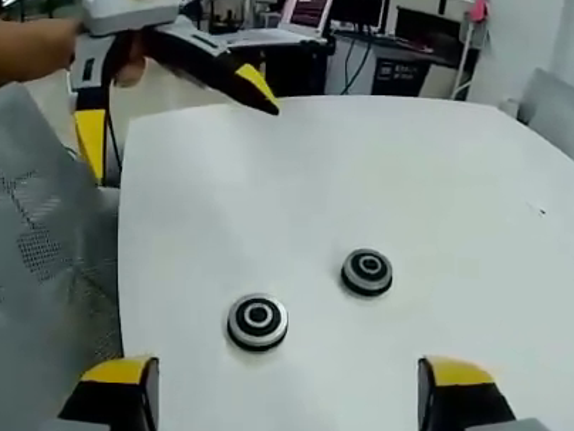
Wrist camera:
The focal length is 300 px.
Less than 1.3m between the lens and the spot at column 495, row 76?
No
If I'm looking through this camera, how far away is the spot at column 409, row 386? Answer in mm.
179mm
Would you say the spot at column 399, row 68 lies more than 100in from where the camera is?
No
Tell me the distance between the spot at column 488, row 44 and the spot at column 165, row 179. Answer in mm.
2725mm
